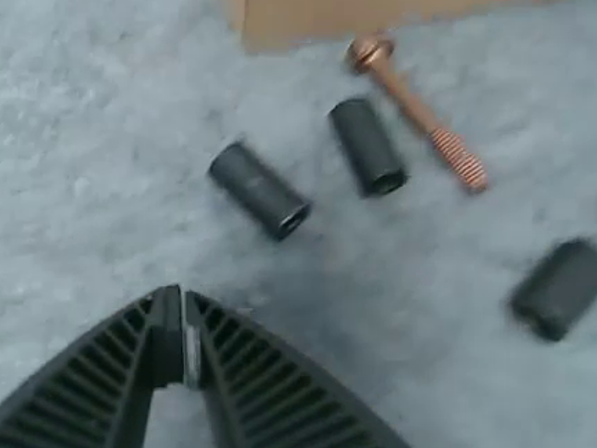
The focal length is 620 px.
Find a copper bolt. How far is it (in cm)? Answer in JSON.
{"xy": [371, 51], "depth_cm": 24.3}
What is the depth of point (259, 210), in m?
0.206
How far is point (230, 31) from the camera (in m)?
0.264
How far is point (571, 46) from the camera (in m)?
0.270
